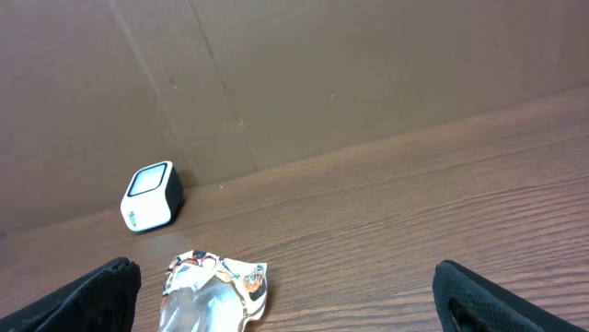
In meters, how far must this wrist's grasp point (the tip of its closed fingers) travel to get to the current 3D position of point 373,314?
0.225

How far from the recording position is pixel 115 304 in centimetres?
8.4

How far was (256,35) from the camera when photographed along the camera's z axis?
0.548 metres

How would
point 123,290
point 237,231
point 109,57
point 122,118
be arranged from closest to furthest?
point 123,290 < point 237,231 < point 109,57 < point 122,118

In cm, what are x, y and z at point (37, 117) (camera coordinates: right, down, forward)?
(-56.4, -10.4, 65.4)

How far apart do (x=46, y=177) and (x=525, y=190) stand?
3.146 ft

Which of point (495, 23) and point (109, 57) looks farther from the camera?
point (109, 57)

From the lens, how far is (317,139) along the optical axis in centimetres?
62.6

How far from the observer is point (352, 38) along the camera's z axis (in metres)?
0.540

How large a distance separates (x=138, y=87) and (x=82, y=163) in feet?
0.835

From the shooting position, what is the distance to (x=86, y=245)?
1.946 ft

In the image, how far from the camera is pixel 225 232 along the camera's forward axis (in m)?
0.482

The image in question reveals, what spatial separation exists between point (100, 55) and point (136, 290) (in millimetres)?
638

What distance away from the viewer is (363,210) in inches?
16.67

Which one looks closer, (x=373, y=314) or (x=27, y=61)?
(x=373, y=314)

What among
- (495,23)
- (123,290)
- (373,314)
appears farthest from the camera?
(495,23)

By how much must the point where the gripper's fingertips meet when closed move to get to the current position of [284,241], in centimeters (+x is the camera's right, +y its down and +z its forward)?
(-1.0, 7.1, 32.1)

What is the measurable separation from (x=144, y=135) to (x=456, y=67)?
64.5 cm

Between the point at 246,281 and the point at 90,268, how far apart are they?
0.346 metres

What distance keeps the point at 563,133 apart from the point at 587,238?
0.232 m

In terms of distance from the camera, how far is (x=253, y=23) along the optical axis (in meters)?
0.541

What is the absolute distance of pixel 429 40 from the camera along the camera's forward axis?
20.92 inches

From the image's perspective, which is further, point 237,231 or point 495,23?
point 495,23

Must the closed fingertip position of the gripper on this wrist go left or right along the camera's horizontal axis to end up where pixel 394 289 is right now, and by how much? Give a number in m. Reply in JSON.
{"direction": "right", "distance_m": 0.102}

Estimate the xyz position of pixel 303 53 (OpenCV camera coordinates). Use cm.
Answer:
(2.1, -20.7, 55.7)

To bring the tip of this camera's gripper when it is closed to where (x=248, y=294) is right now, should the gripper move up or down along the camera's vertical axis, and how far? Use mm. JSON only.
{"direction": "down", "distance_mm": 105}

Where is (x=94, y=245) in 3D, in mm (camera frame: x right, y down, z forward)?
(-388, 159, 582)
